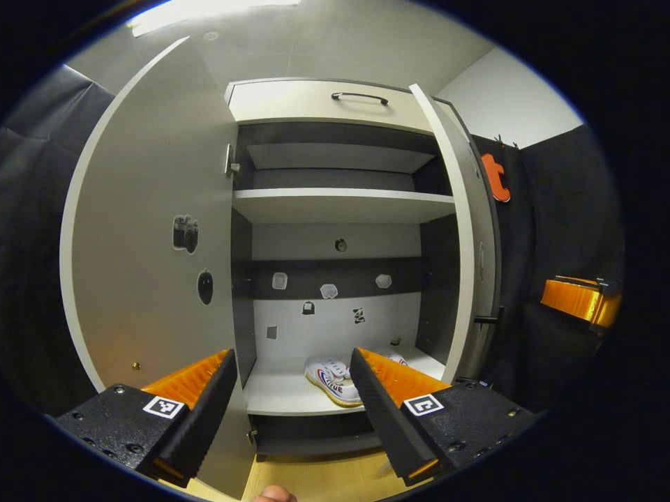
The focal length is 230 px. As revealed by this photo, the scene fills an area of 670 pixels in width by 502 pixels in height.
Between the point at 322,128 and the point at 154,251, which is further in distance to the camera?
the point at 322,128

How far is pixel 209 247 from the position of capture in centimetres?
22.1

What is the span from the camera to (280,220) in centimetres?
53.8

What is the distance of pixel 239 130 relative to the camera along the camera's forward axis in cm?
35.2

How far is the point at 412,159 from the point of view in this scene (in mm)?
554

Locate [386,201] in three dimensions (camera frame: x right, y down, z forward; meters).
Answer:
(0.097, -0.103, 0.398)

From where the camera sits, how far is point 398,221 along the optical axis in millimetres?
599

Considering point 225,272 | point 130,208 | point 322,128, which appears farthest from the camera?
point 322,128

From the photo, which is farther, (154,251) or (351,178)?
(351,178)

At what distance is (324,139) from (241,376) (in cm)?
60.7

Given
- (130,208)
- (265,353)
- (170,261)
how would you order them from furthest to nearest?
(265,353), (170,261), (130,208)

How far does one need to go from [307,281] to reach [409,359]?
381 mm

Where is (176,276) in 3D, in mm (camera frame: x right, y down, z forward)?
(-125, 23, 145)

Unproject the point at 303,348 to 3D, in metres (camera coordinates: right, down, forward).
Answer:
(-0.077, 0.314, 0.570)

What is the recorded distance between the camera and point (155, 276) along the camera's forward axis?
0.114 metres

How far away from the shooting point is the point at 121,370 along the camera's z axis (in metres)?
0.059

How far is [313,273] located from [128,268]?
0.501 m

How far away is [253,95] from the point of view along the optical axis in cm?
33.2

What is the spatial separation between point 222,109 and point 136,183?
235 millimetres

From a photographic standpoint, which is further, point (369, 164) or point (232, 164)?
point (369, 164)

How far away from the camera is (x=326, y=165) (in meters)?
0.608

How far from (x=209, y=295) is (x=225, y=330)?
7.8 centimetres

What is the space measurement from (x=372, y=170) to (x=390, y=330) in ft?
1.824
